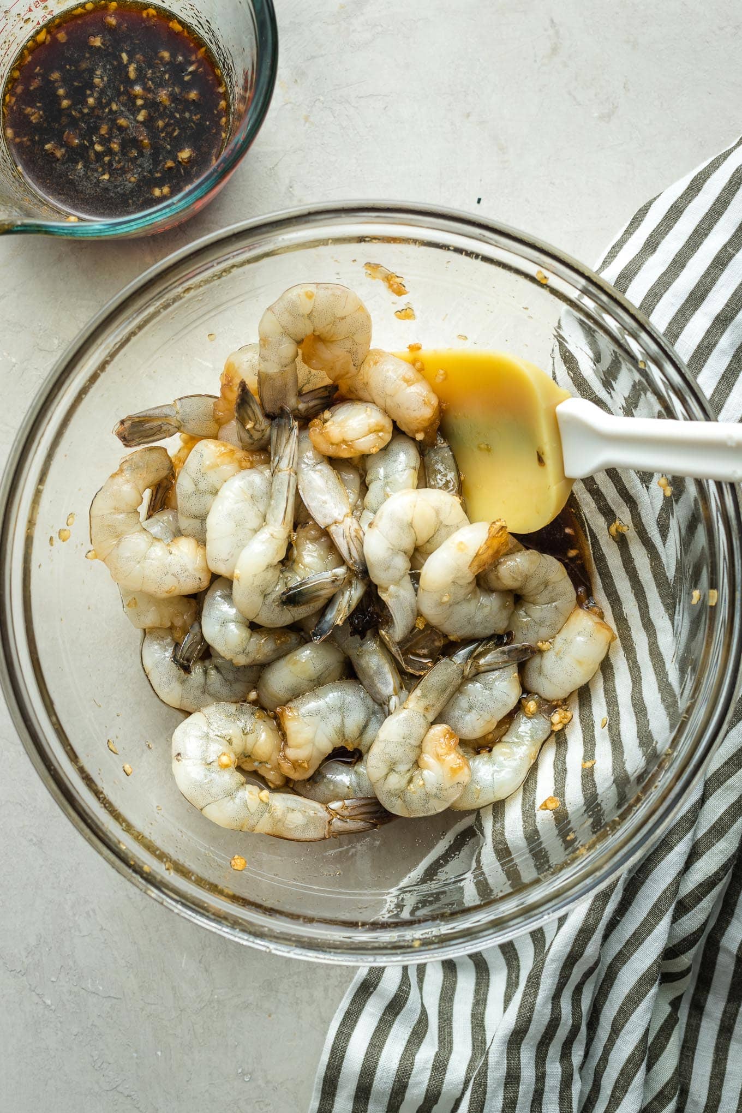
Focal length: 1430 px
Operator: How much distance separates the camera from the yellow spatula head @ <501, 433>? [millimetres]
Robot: 447 millimetres
